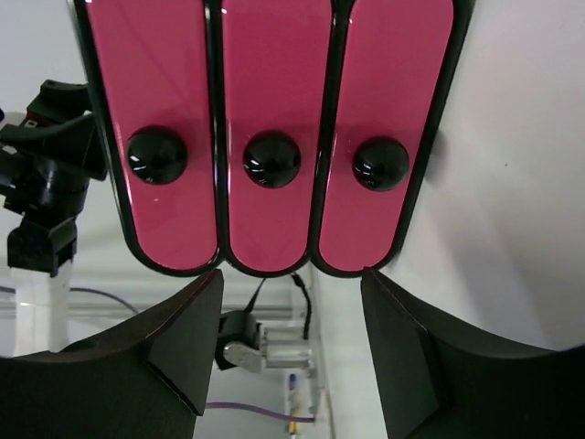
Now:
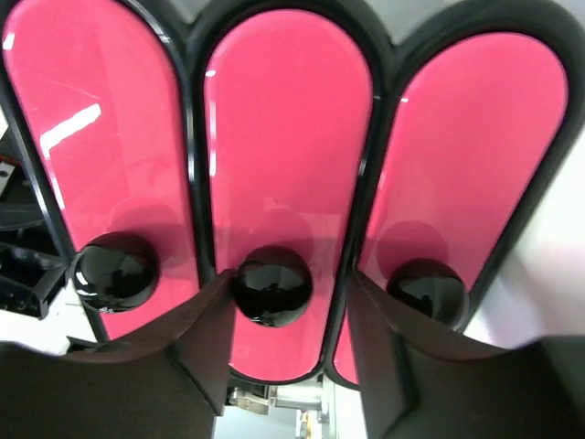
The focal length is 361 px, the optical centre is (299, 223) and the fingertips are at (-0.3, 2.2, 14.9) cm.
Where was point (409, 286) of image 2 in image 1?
[368, 153]
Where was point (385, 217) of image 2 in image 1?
[347, 108]
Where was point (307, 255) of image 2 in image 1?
[295, 137]
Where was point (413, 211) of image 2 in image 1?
[365, 103]
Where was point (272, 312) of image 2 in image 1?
[272, 172]
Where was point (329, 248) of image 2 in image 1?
[310, 132]
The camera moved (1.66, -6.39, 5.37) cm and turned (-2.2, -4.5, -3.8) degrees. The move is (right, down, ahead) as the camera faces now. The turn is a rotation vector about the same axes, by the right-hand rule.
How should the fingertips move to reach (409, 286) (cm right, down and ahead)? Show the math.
Match in image 1: (368, 153)
Lens distortion: small
Without the rotation = (368, 153) rotated by (2.2, 4.5, 3.8) degrees = (404, 143)
Shift in y = 143 - 286 = -143 px
Pixels from centre = 143 - 223 = -80 px
Depth = (focal length · move down - pixels from centre · move ahead) / shift = (361 · (-6.39) - (-80) · 5.37) / (-143) = (-2306.79 - (-429.6)) / (-143) = -1877.19 / (-143) = 13.1 cm
Right of the camera = (x - centre x) · depth / focal length = (409 - 299) · 13.1 / 361 = 4.0 cm
Down from the camera = (y - centre y) · depth / focal length = (286 - 223) · 13.1 / 361 = 2.3 cm
Offset = (right, down, depth) - fingertips = (4.0, 2.3, 13.1) - (-0.3, 2.2, 14.9) = (4.3, 0.1, -1.8) cm
Would the fingertips close on that exact spot? maybe
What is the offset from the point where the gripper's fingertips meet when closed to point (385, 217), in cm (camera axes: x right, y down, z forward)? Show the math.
Match in image 1: (347, 108)
Lens distortion: small
Without the rotation = (347, 108) rotated by (2.2, 4.5, 3.8) degrees = (385, 95)
Shift in y = 95 - 217 = -122 px
Pixels from centre = 95 - 223 = -128 px
Depth = (focal length · move down - pixels from centre · move ahead) / shift = (361 · (-6.39) - (-128) · 5.37) / (-122) = (-2306.79 - (-687.36)) / (-122) = -1619.43 / (-122) = 13.3 cm
Right of the camera = (x - centre x) · depth / focal length = (385 - 299) · 13.3 / 361 = 3.2 cm
Down from the camera = (y - centre y) · depth / focal length = (217 - 223) · 13.3 / 361 = -0.2 cm
Offset = (right, down, depth) - fingertips = (3.2, -0.2, 13.3) - (-0.3, 2.2, 14.9) = (3.5, -2.4, -1.6) cm
Would the fingertips close on that exact spot? no
